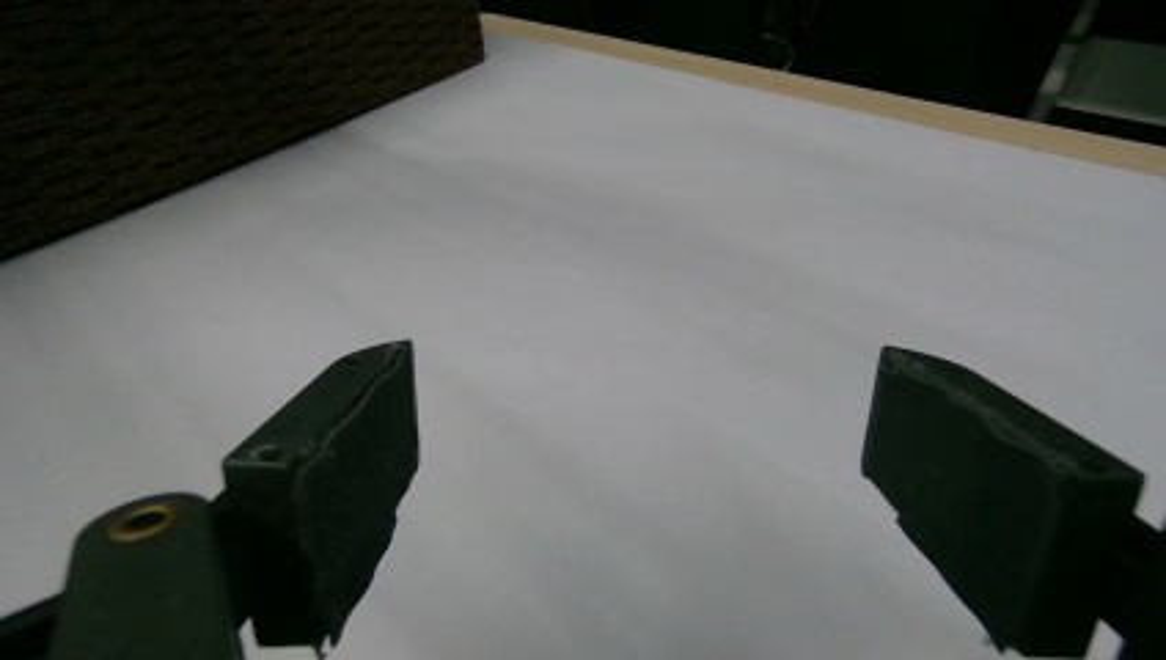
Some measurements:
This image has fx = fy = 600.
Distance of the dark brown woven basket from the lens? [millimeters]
330mm.

